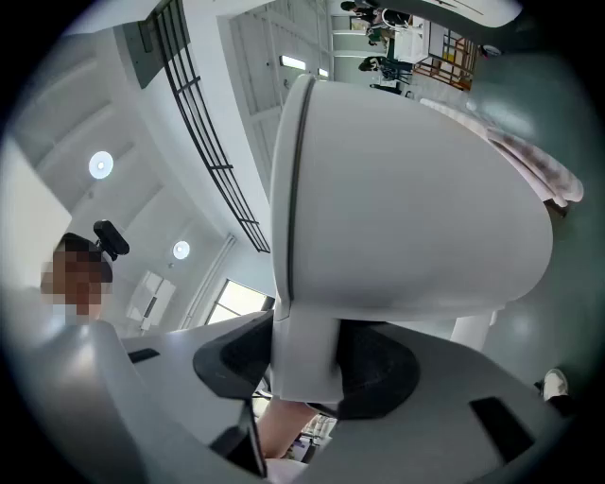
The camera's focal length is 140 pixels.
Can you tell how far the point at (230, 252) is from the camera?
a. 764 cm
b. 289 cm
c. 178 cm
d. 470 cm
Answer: d
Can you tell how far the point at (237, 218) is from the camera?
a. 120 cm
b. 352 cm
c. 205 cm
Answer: b
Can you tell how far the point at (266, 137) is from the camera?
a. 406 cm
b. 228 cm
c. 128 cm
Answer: b
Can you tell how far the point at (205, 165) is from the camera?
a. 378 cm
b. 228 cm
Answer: b
